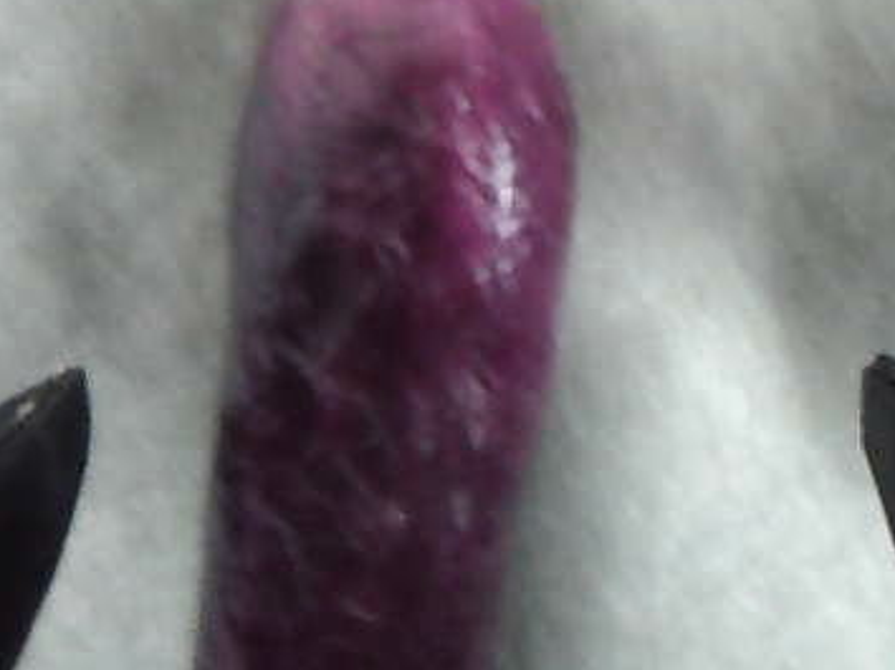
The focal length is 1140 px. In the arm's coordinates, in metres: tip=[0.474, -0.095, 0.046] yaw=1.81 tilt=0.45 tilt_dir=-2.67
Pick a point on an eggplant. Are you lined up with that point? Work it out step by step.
Eggplant: pixel (400, 216)
Going straight down, the gripper lands at: (480, 398)
Offset right in the picture ~ -0.009 m
Offset up in the picture ~ 0.022 m
Picture right, in the arm's axes = (cos(yaw), sin(yaw)) = (cos(1.81), sin(1.81)) = (-0.237, 0.972)
Picture up, in the arm's axes = (-sin(yaw), cos(yaw)) = (-0.972, -0.237)
Move = offset right * picture right + offset up * picture up = -0.009 * (-0.237, 0.972) + 0.022 * (-0.972, -0.237) = (-0.019, -0.014) m
Goal = tip + move = (0.474, -0.095) + (-0.019, -0.014) = (0.455, -0.109) m
Distance to move = sqrt((-0.019)**2 + (-0.014)**2) = 0.024 m
Lined up (within 0.02 m)? 0.024 >= 0.02, so no
